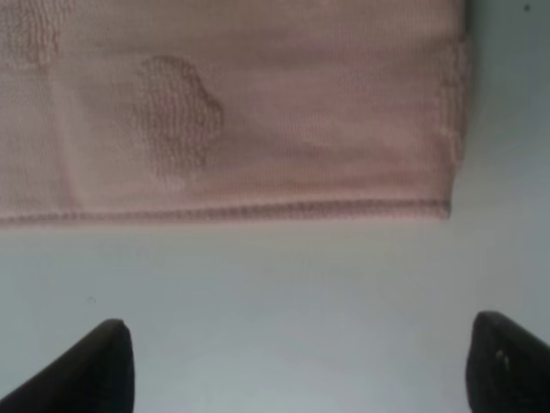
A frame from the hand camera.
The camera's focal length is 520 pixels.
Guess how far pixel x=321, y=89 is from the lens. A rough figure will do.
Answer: 6 in from the camera.
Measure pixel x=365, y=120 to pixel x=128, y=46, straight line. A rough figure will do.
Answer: Around 3 in, point to point.
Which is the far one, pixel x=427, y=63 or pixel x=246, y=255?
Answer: It would be pixel x=246, y=255.
